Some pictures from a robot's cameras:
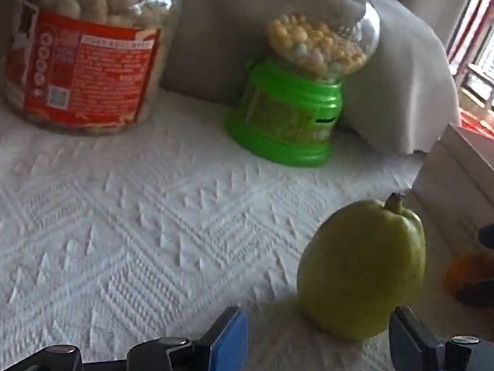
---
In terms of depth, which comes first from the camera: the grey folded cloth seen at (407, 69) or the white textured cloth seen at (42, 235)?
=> the white textured cloth
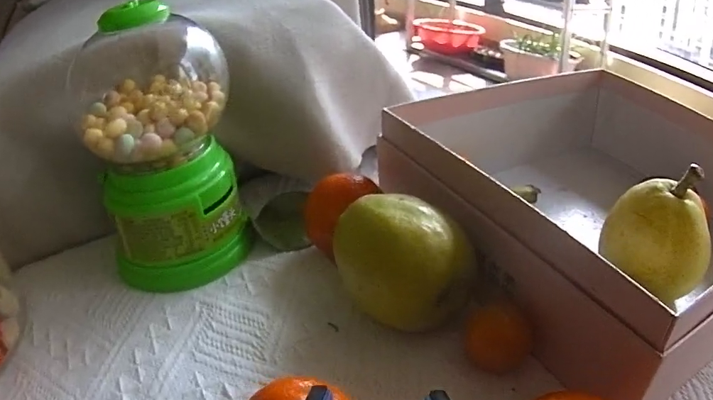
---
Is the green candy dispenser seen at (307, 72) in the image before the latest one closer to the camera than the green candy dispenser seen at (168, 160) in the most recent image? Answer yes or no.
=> no
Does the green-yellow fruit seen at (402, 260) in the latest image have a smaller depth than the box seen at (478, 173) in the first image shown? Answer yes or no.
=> yes
